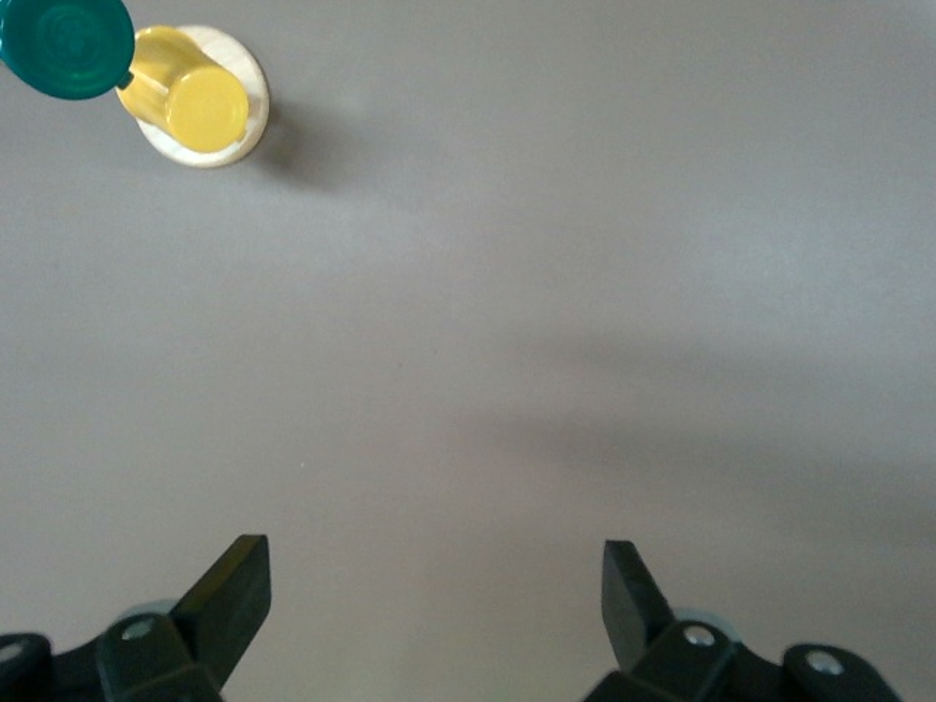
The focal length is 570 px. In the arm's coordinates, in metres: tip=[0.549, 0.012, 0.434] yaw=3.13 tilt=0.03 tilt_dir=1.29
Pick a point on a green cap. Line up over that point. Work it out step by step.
Green cap: pixel (69, 47)
Where the gripper would land: (467, 366)
Error right in the picture ≈ -0.199 m
Error up in the picture ≈ 0.213 m
Picture right, in the arm's axes = (cos(yaw), sin(yaw)) = (cos(3.13), sin(3.13)) = (-1.000, 0.012)
Picture up, in the arm's axes = (-sin(yaw), cos(yaw)) = (-0.012, -1.000)
Move = error right * picture right + error up * picture up = -0.199 * (-1.000, 0.012) + 0.213 * (-0.012, -1.000) = (0.196, -0.215) m
Target = tip + move = (0.549, 0.012) + (0.196, -0.215) = (0.745, -0.203) m
Distance to move = sqrt(0.196^2 + (-0.215)^2) = 0.291 m
Lined up already (within 0.02 m)? 0.291 >= 0.02, so no
